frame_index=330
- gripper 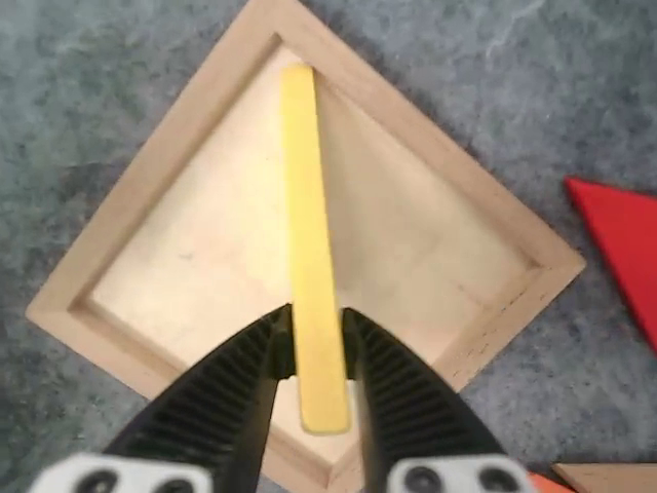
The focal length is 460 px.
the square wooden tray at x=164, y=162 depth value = 0.14 m
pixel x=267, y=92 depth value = 0.14 m
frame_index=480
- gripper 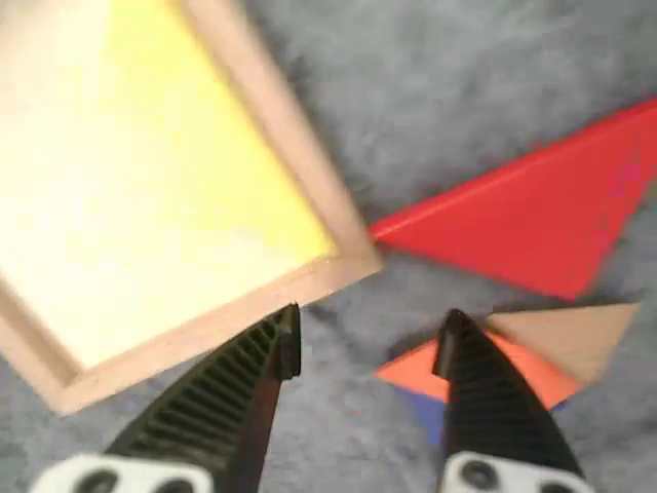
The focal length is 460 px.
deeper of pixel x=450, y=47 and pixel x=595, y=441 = Pixel x=595, y=441
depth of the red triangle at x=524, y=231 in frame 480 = 0.14 m
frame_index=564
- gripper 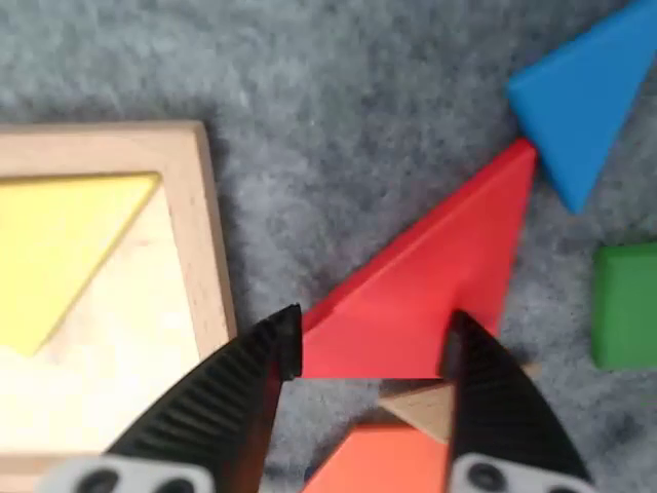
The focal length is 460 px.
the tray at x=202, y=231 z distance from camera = 0.11 m
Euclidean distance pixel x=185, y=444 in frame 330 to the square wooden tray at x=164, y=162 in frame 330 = 0.09 m
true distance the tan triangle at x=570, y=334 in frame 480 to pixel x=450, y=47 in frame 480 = 0.10 m
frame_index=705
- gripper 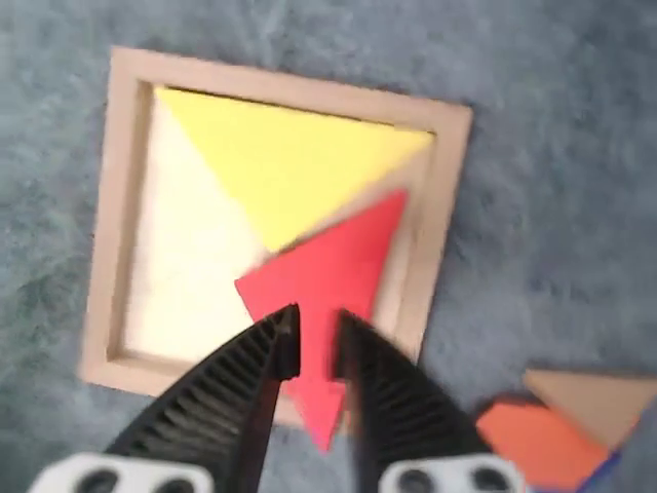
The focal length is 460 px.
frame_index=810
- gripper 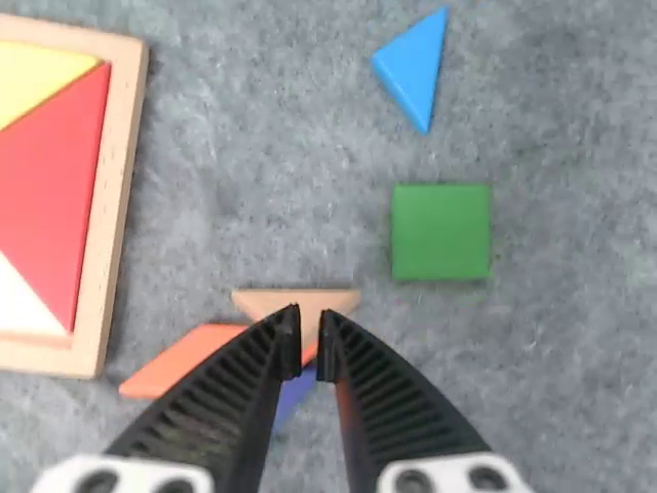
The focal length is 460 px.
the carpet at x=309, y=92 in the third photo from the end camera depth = 0.11 m
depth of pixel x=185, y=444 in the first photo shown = 0.08 m
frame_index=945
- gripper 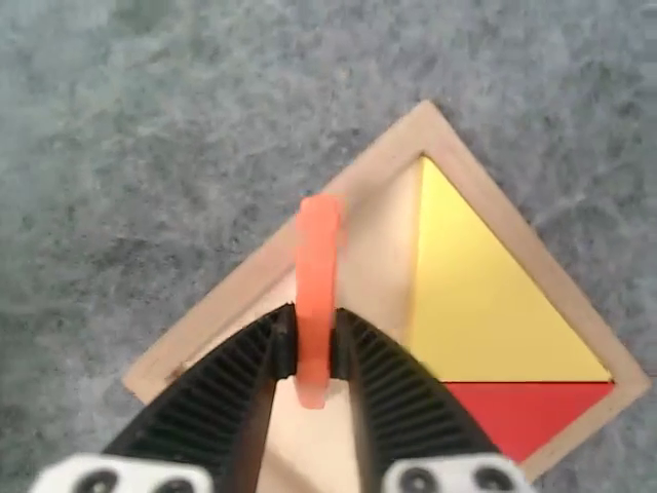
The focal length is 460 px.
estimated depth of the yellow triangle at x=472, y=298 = 0.15 m
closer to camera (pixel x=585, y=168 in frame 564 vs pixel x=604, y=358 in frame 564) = Pixel x=585, y=168 in frame 564
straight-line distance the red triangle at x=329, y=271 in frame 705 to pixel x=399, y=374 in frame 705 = 0.07 m
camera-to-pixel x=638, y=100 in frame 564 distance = 0.10 m
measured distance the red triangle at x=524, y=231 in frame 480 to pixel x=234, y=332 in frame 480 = 0.09 m
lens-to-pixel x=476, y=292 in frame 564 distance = 0.12 m
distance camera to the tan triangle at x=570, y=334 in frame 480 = 0.16 m
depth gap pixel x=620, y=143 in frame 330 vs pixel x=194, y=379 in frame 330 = 0.05 m
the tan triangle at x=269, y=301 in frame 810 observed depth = 0.17 m
